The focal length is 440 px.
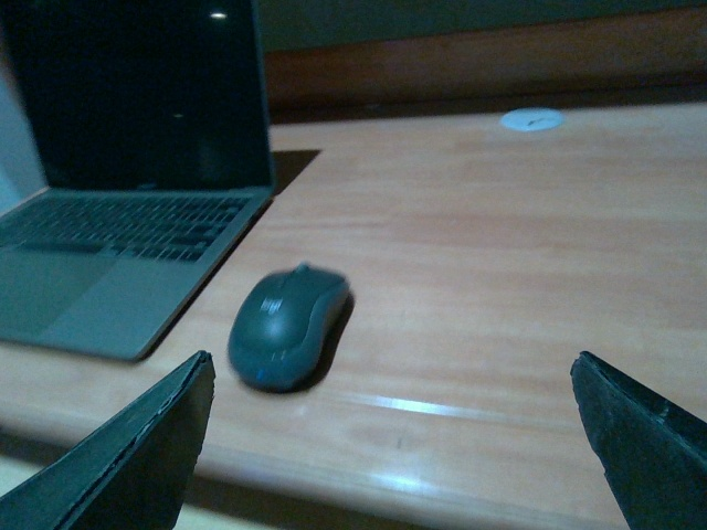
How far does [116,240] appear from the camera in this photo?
0.387 metres

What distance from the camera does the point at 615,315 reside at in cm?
25.8

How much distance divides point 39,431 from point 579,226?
380mm

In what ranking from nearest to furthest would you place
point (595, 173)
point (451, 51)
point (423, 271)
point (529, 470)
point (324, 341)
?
point (529, 470)
point (324, 341)
point (423, 271)
point (595, 173)
point (451, 51)

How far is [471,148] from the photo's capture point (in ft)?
1.545

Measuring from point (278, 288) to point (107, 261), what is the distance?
0.634ft

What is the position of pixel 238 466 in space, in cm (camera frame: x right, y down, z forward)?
(-5.6, 9.5, 21.3)

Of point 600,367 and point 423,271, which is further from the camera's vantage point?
point 423,271

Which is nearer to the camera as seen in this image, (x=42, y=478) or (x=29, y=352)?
(x=42, y=478)

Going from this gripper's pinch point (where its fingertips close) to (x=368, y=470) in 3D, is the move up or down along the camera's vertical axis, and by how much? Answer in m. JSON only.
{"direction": "down", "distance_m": 0.069}

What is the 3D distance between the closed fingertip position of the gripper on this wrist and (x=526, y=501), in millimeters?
125

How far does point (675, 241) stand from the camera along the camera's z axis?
306mm

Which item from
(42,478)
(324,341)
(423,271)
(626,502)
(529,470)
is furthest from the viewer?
(423,271)

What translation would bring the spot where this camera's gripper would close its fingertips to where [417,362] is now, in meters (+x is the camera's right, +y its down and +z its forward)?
(0.028, 0.030, 0.147)

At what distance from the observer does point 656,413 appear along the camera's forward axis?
0.077 meters

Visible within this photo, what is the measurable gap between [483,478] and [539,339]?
0.093m

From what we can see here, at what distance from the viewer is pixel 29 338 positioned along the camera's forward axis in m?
0.287

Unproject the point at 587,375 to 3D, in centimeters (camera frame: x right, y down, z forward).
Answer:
(5.1, 2.3, 9.5)

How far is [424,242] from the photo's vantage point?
34.2 cm

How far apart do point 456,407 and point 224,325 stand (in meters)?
0.157

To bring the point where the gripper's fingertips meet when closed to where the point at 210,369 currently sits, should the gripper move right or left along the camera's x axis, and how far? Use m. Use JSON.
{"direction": "left", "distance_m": 0.040}

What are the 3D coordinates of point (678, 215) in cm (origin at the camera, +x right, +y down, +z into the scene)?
(24.5, -4.1, 32.8)

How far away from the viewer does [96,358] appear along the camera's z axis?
277 millimetres

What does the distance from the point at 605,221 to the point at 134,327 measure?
1.137 feet

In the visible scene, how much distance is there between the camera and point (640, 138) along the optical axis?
437mm

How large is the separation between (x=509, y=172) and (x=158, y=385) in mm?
398

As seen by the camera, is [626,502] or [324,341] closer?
[626,502]
